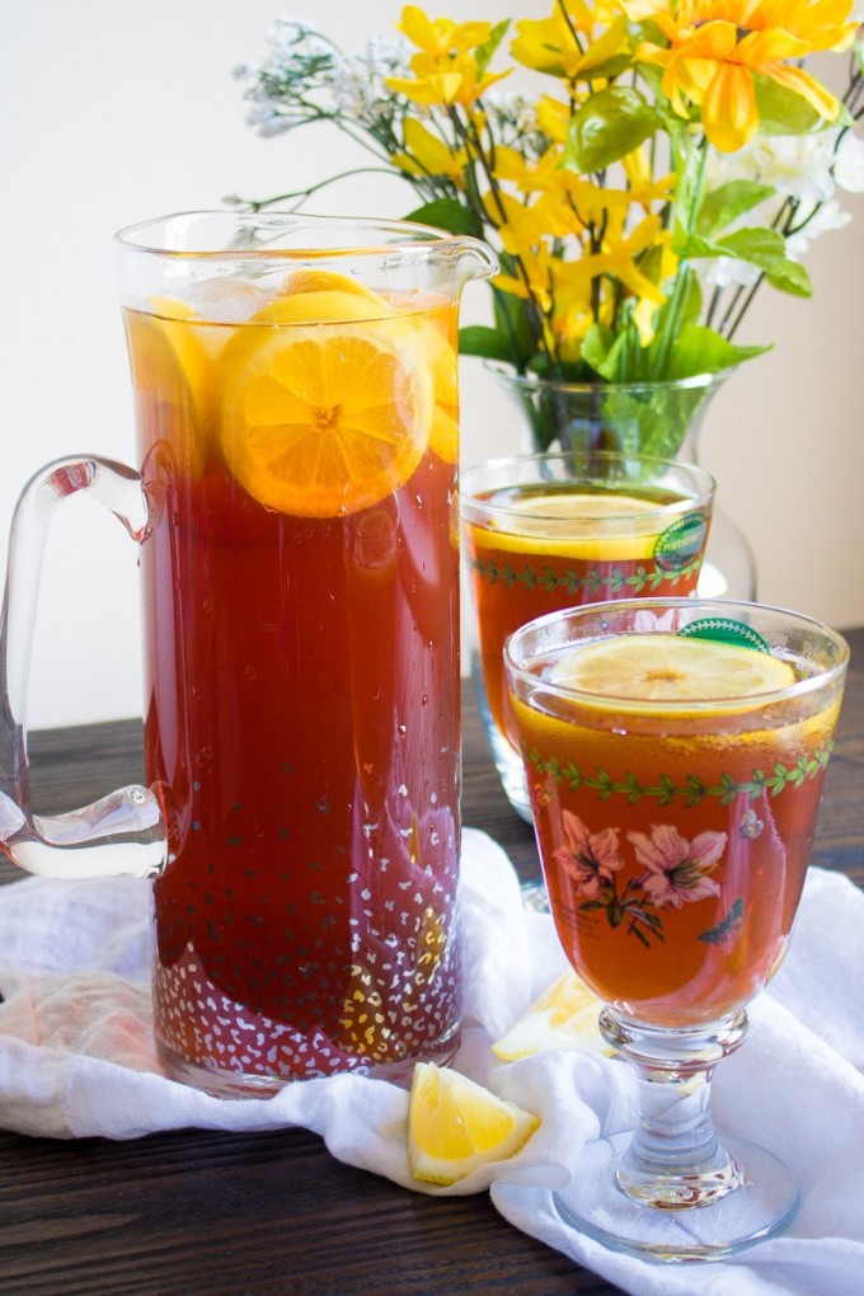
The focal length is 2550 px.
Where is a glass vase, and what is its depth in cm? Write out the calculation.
Pixel: (643, 436)
Endpoints: (489, 366), (754, 563)
Apparent size = sqrt((754 - 489)**2 + (563 - 366)**2) = 330 px
Real size ~ 10.8 cm
Distance = focal length * real size / apparent size = 2550 * 10.8 / 330 = 83.5 cm
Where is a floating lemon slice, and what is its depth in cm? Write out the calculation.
Pixel: (671, 670)
Endpoints: (552, 670), (793, 672)
Apparent size = sqrt((793 - 552)**2 + (672 - 670)**2) = 241 px
Real size ~ 5.8 cm
Distance = focal length * real size / apparent size = 2550 * 5.8 / 241 = 61.4 cm
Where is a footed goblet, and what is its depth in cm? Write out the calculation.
Pixel: (676, 879)
Endpoints: (676, 599), (676, 1257)
Apparent size = 1257 - 599 = 658 px
Real size ~ 15.6 cm
Distance = focal length * real size / apparent size = 2550 * 15.6 / 658 = 60.5 cm
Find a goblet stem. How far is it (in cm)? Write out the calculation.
Pixel: (676, 1156)
Endpoints: (666, 1029), (684, 1259)
Apparent size = sqrt((684 - 666)**2 + (1259 - 1029)**2) = 231 px
Real size ~ 5.6 cm
Distance = focal length * real size / apparent size = 2550 * 5.6 / 231 = 61.8 cm
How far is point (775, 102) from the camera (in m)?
0.75
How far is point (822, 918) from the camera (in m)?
0.74
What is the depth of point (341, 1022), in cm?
66.1
